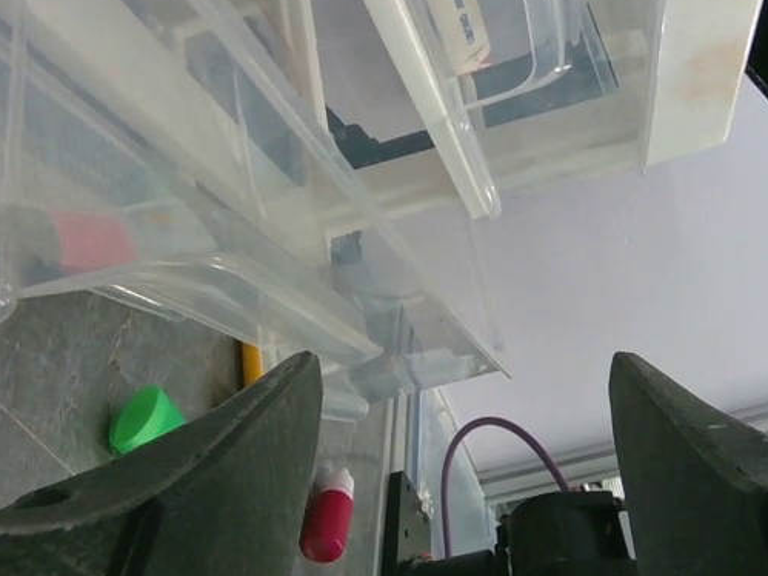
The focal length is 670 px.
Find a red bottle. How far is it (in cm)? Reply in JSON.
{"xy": [327, 524], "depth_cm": 33.5}
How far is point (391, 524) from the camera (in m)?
0.458
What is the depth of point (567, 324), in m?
0.707
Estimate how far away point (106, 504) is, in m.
0.071
